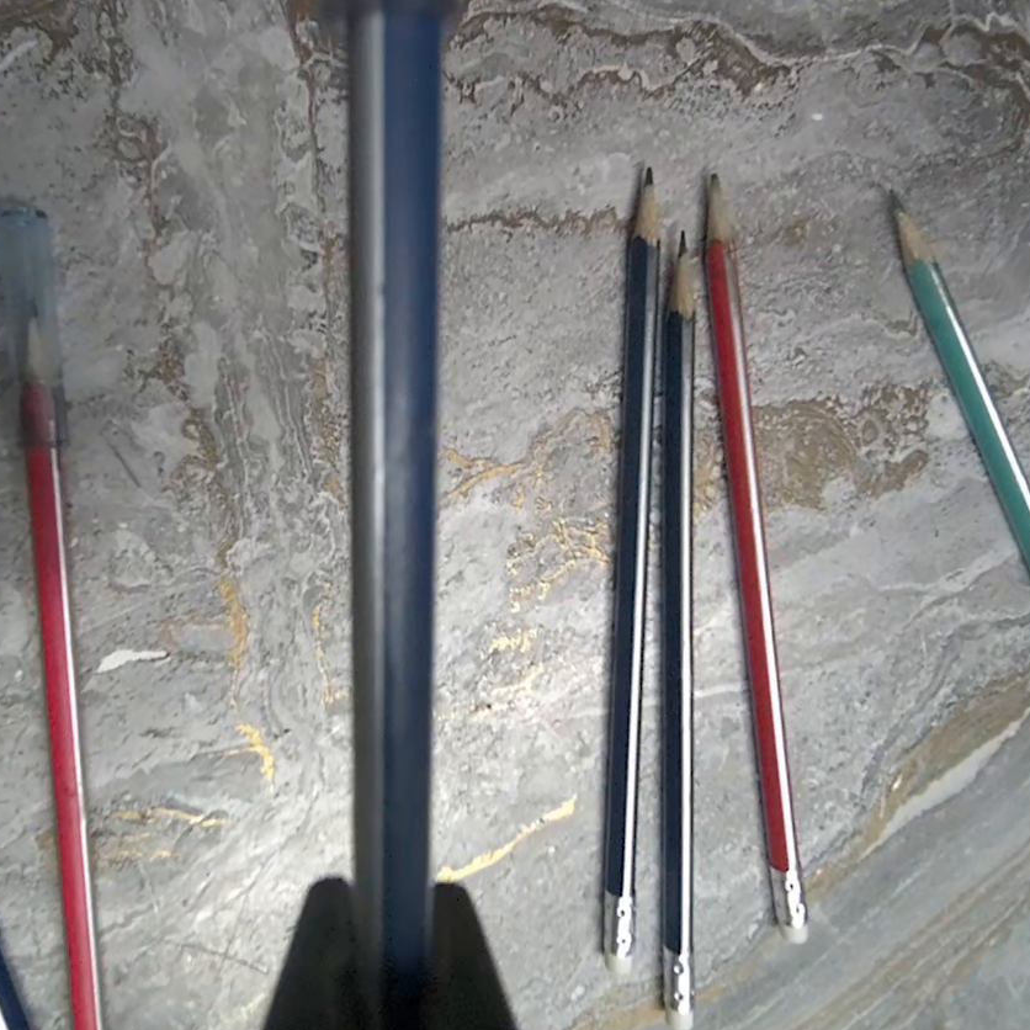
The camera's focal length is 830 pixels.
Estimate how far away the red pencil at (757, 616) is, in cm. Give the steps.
True size ≈ 18.4 cm
Edges: (710, 176), (792, 941)
Size in the image = √((792 − 710)² + (941 − 176)²) = 769 px
Distance = focal length × true size ÷ size in the image = 830 × 18.4 ÷ 769 = 19.9 cm
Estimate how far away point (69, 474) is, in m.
0.182
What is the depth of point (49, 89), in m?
0.177
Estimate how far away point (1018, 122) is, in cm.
21.7
